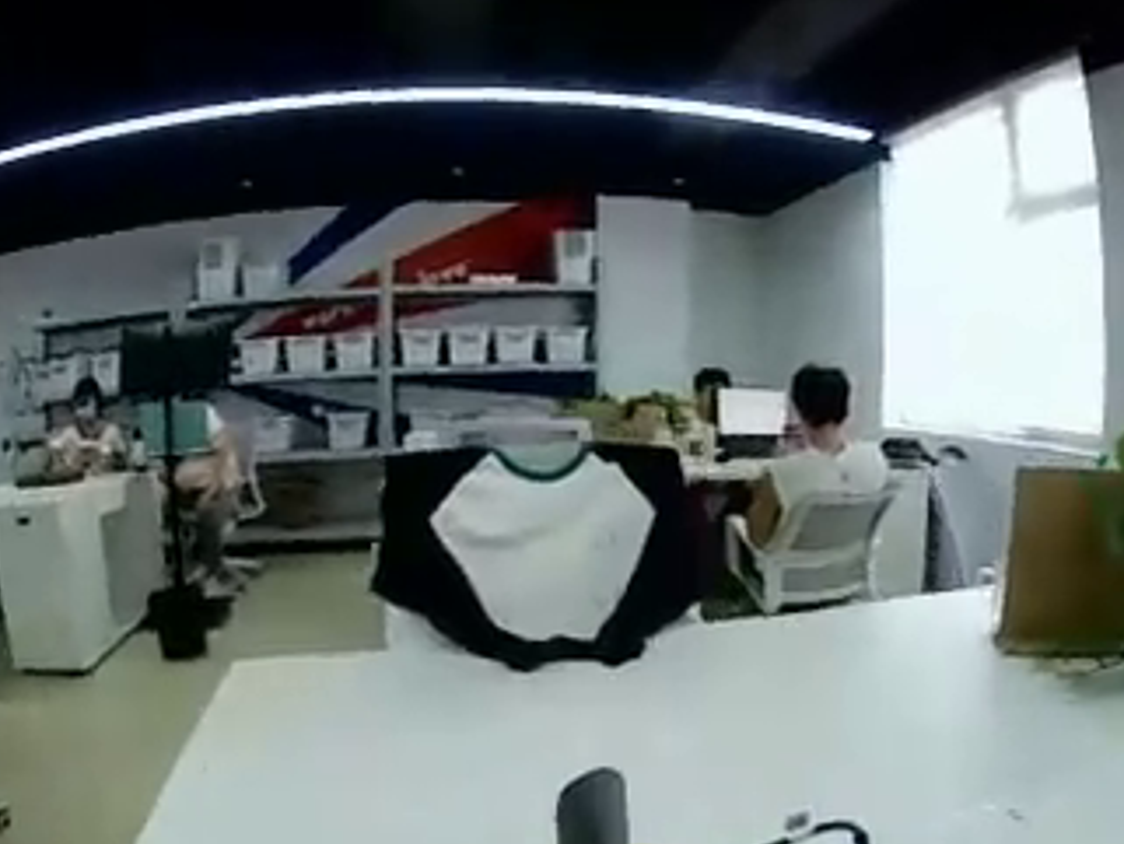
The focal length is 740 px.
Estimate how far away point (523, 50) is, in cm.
302.5
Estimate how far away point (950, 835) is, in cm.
51.1
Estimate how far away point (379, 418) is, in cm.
476.5
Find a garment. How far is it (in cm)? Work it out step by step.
Position in the image: (530, 562)
Edge pixels: (379, 561), (694, 553)
Size in the image = √((694 − 379)² + (561 − 553)²) = 315 px
Physical size ≈ 45.3 cm
Distance from the camera = focal length × physical size ÷ size in the image = 740 × 45.3 ÷ 315 = 106.4 cm
